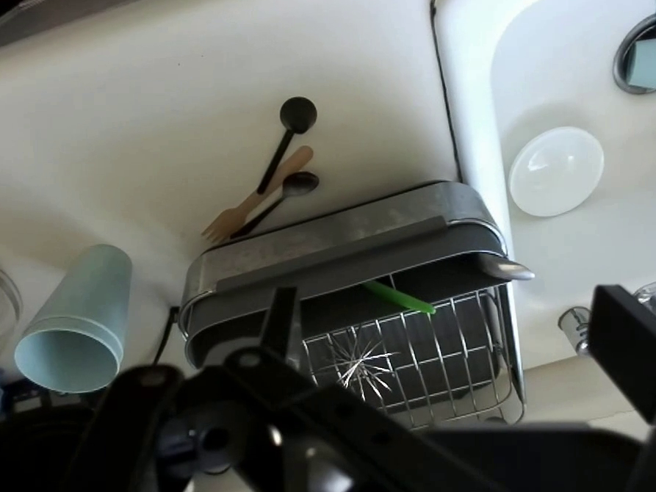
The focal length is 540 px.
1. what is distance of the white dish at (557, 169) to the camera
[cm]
Roughly 77.4 cm.
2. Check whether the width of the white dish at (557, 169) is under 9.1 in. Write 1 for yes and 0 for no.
1
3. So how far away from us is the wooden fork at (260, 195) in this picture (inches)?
Around 22.5 in.
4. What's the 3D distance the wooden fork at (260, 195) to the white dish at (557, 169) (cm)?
Best guess: 44.8 cm.
